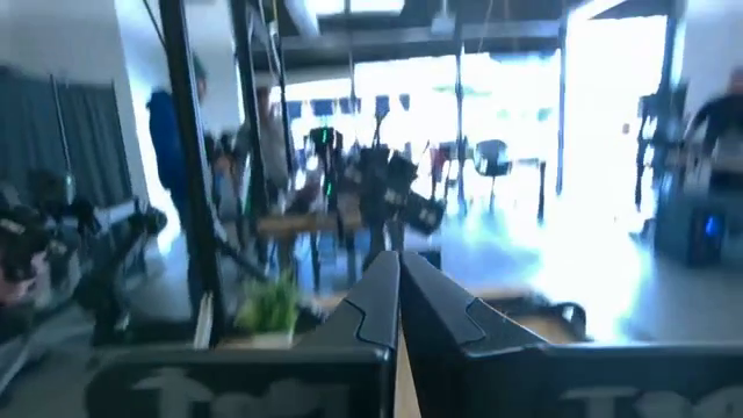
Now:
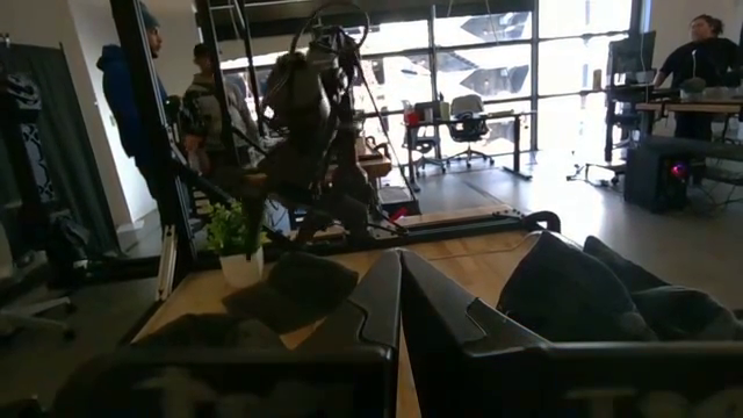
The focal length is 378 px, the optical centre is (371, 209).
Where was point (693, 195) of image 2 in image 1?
[729, 250]
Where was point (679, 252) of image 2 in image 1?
[713, 317]
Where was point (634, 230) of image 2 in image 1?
[666, 283]
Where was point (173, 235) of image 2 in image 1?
[210, 300]
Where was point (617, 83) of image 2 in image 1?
[645, 136]
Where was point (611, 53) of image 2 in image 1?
[640, 107]
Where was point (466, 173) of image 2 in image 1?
[488, 216]
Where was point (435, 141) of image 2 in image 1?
[459, 182]
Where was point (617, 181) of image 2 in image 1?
[646, 229]
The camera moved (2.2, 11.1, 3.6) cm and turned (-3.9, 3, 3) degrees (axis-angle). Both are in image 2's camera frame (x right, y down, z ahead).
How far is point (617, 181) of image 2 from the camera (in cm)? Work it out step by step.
Same point in image 1: (646, 229)
Lens distortion: small
Without the rotation = (646, 229) rotated by (3.9, -3, -3) degrees = (617, 190)
Shift in y = 190 - 181 = 9 px, too small to triangulate
Estimated depth ≈ 356.0 cm
